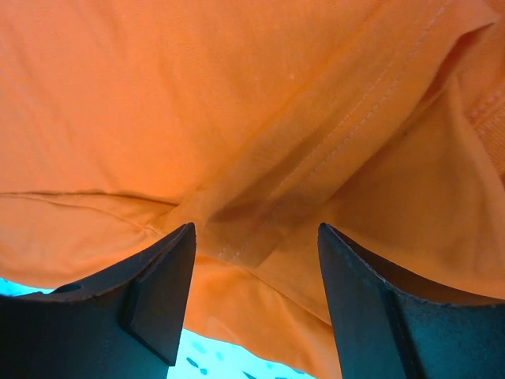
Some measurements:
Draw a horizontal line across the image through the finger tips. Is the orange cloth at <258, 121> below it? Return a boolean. false
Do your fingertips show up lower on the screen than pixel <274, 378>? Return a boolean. false
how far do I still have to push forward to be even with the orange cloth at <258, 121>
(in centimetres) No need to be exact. around 5 cm
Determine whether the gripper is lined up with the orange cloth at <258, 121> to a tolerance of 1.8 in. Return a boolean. true
